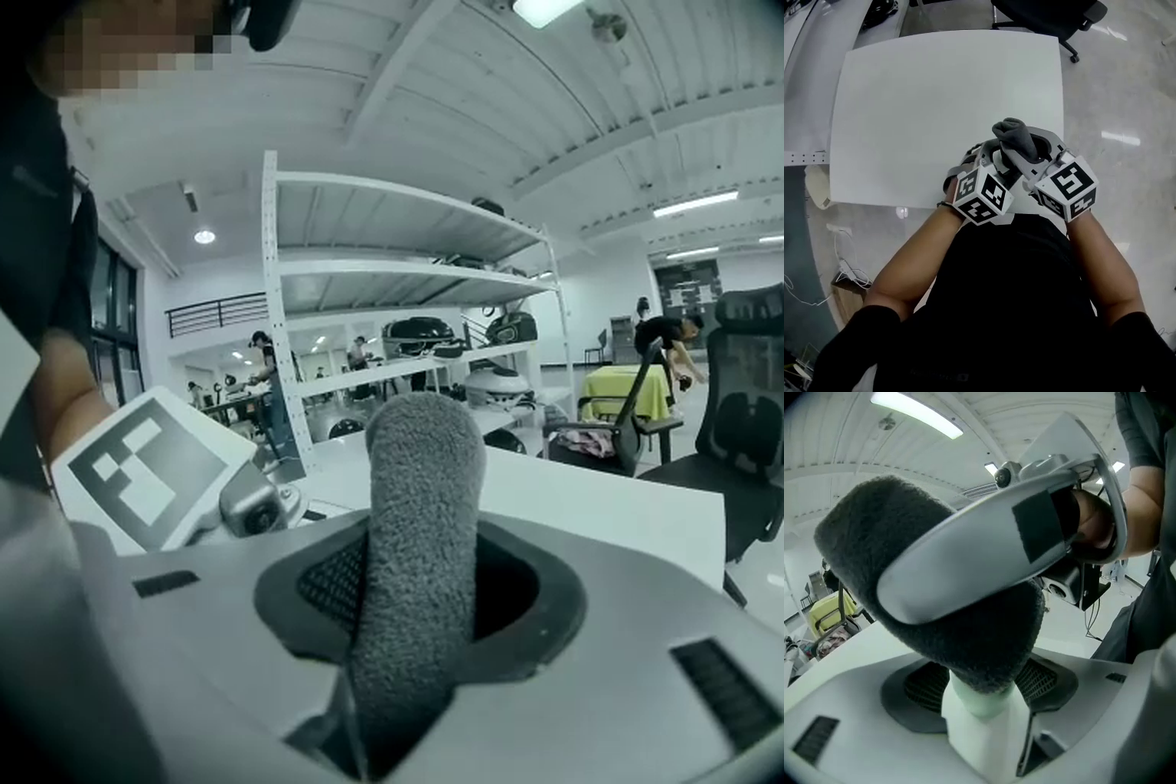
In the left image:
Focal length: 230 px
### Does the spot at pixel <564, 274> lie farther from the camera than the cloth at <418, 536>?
yes

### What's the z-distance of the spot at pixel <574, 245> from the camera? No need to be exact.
roughly 3.1 metres

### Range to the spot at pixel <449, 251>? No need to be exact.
roughly 1.7 metres

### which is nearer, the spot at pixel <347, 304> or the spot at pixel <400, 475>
the spot at pixel <400, 475>

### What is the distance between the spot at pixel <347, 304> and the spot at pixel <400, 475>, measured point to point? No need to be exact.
roughly 1.4 metres

